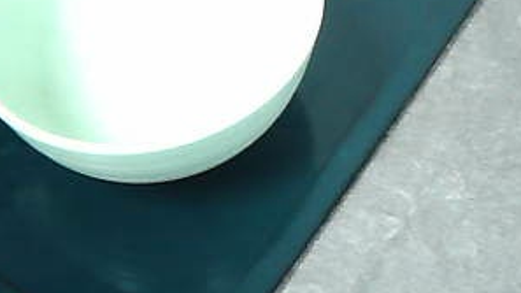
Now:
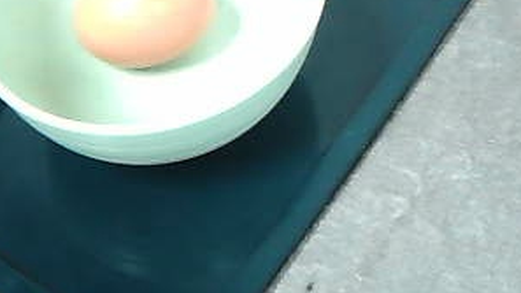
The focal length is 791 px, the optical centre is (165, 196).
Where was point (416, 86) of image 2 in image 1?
[410, 107]
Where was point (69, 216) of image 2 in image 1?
[64, 236]
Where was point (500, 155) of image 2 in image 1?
[493, 175]
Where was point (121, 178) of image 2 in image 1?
[117, 197]
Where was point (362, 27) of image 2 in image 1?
[356, 48]
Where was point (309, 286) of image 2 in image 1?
out of view
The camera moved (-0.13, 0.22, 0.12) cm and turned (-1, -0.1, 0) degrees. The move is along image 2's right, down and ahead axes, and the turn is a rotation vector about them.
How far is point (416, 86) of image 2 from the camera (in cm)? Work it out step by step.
Same point in image 1: (410, 107)
Lens distortion: small
With the camera's turn undone = (410, 107) rotated by (1, 0.1, 0) degrees = (412, 93)
Shift in y = 93 - 86 = 7 px, too small to triangulate
Depth by eye ≈ 32.6 cm
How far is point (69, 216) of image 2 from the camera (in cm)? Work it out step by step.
Same point in image 1: (64, 236)
Lens distortion: small
With the camera's turn undone = (64, 236) rotated by (1, 0.1, 0) degrees = (65, 222)
Shift in y = 222 - 216 = 6 px, too small to triangulate
Depth by eye ≈ 31.6 cm
